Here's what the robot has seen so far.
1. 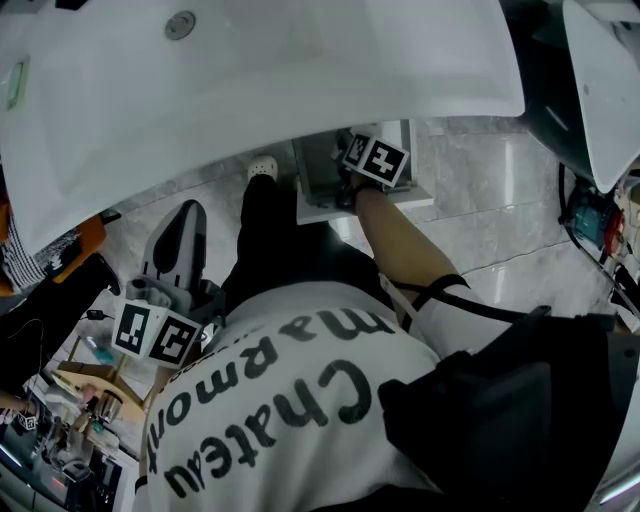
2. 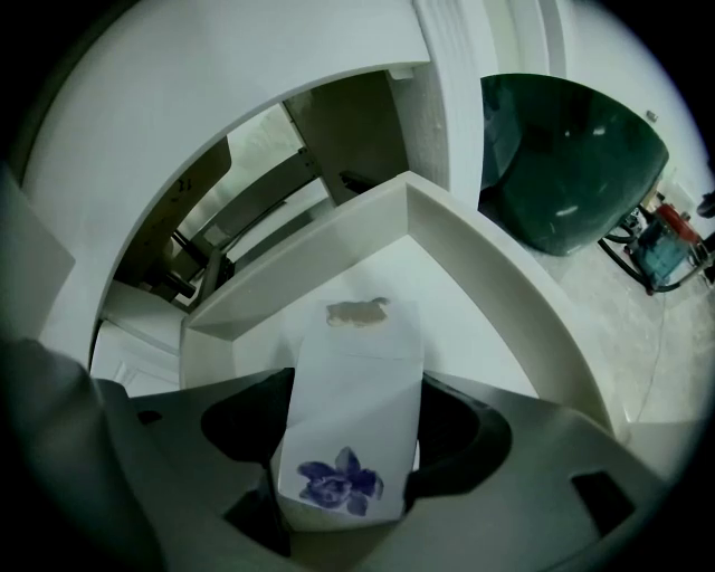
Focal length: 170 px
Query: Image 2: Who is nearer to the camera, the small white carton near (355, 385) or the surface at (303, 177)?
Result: small white carton near (355, 385)
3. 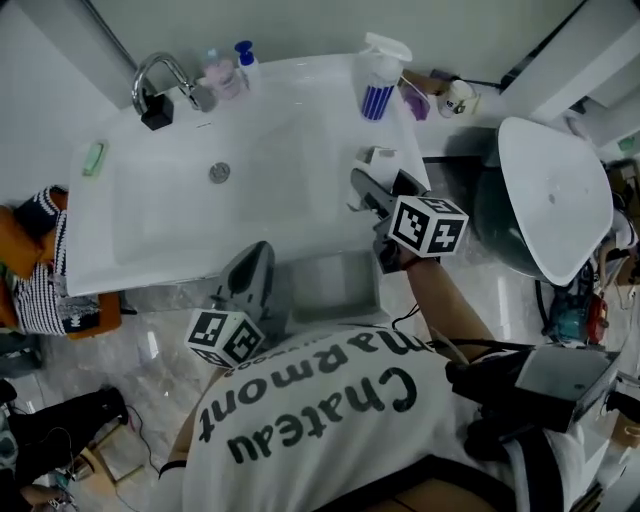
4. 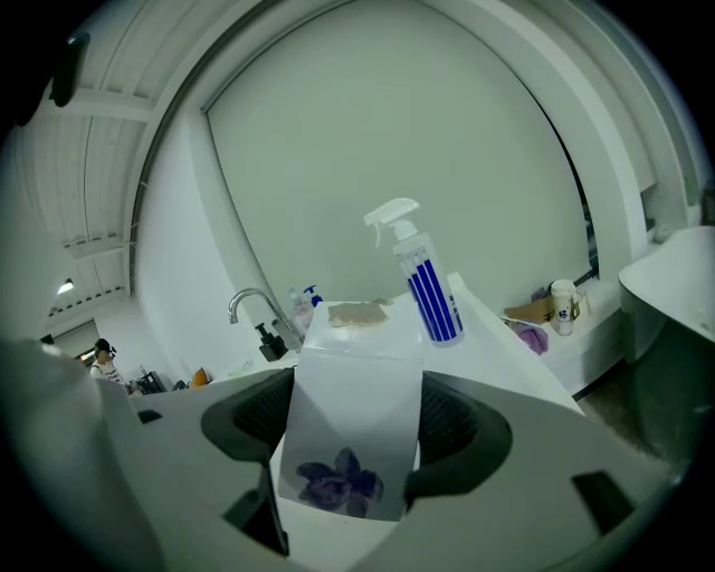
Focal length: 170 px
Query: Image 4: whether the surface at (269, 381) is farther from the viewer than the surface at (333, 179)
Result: no
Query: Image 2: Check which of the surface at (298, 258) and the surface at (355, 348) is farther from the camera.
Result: surface at (298, 258)
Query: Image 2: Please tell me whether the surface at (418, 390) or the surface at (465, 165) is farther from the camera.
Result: surface at (465, 165)
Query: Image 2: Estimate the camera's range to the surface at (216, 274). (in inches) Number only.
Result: 9.0
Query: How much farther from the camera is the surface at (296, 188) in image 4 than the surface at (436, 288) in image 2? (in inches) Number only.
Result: 19.9
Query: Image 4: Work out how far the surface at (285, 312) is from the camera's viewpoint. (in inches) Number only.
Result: 32.2
